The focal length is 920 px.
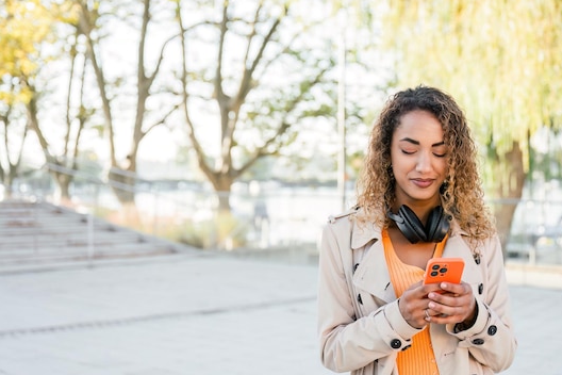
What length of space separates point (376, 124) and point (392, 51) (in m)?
11.6

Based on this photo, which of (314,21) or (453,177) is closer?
(453,177)

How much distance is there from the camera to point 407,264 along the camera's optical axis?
2558mm

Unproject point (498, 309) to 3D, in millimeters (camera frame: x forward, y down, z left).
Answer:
(2578, 342, -611)

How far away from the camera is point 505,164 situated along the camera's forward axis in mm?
14699

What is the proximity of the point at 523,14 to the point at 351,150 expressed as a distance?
1297cm

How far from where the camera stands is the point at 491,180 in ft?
49.0

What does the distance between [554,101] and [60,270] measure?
27.7 ft

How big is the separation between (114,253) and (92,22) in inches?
345

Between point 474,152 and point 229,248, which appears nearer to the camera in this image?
point 474,152

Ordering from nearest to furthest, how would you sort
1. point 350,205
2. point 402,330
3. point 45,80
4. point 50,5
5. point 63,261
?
1. point 402,330
2. point 350,205
3. point 63,261
4. point 50,5
5. point 45,80

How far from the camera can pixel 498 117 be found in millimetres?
13127

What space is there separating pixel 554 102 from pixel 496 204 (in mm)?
1953

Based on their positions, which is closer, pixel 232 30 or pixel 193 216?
pixel 193 216

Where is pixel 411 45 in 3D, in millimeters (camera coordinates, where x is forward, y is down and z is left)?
(13722, -2114, -1940)

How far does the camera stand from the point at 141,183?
23321mm

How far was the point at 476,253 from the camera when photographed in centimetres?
259

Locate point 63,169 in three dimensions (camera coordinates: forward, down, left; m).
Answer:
(19.72, -0.37, 4.63)

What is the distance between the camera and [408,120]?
258 centimetres

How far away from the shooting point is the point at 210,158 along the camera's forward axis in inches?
1138

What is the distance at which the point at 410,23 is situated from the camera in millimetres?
13671

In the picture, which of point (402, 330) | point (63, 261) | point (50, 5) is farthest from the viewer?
point (50, 5)

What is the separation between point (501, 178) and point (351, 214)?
12.6 meters
